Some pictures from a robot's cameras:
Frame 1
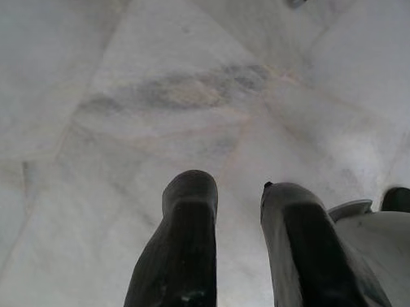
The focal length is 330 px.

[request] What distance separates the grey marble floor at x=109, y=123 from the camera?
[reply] 26.4 inches
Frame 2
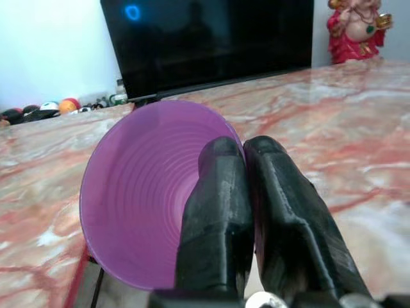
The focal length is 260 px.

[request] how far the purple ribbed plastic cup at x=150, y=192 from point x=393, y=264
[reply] 9.4 inches
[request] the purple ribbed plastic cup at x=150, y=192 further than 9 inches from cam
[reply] no
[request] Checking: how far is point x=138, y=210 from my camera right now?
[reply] 5.2 inches
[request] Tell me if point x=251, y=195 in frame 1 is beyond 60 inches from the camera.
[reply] no
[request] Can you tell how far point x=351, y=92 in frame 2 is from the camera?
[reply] 27.3 inches
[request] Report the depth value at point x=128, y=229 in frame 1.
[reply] 26.0 inches
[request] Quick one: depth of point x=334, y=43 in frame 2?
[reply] 44.4 inches
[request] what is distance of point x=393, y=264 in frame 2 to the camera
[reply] 9.3 inches
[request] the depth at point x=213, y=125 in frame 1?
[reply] 25.7 inches
